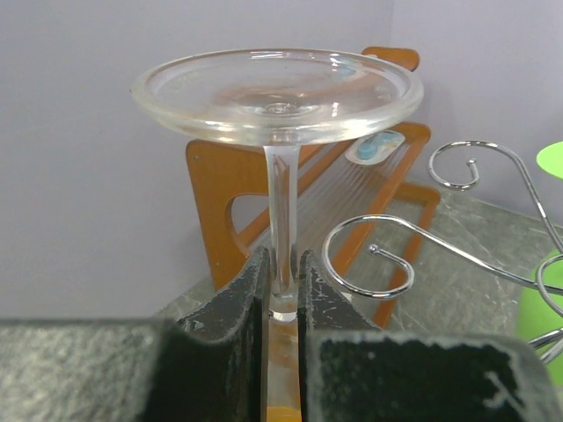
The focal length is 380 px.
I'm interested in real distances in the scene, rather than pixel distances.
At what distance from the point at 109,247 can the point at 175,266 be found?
114 mm

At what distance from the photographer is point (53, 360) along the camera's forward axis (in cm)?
3.3

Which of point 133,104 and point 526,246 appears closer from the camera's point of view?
point 133,104

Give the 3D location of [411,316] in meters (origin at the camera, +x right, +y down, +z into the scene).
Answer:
(0.194, 0.158, 0.551)

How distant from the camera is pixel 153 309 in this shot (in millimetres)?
590

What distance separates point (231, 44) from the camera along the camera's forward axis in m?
0.549

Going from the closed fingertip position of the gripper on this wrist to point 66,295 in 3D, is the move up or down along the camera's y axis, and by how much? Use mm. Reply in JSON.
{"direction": "down", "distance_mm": 87}

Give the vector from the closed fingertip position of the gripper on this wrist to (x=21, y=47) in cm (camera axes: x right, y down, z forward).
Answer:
(-25.1, -17.4, 22.8)

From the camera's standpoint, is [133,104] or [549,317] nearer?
[549,317]

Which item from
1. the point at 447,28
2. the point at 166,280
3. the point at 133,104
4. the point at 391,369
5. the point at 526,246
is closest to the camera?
the point at 391,369

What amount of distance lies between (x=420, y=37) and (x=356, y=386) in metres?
0.898

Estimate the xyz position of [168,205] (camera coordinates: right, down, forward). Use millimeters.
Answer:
(-161, -8, 557)

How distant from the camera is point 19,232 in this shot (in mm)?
428

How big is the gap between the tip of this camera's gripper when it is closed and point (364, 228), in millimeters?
345

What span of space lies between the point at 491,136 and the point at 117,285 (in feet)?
2.486

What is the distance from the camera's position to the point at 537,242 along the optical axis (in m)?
0.670

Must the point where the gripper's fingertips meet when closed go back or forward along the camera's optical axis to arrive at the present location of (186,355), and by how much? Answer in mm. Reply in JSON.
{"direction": "back", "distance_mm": 112}

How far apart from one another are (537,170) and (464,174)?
0.149 meters

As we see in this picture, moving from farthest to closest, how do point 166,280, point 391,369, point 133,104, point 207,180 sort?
point 166,280 → point 133,104 → point 207,180 → point 391,369

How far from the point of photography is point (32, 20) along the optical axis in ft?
1.233

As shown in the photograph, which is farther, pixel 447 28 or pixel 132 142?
pixel 447 28

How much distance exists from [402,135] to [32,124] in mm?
585

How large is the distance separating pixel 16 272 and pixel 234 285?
0.437 metres

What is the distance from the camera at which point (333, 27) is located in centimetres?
69.5

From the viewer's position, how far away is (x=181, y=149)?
54.6cm

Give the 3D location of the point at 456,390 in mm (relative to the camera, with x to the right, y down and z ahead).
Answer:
(14, 15, 30)

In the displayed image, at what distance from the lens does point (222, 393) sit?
0.166 feet
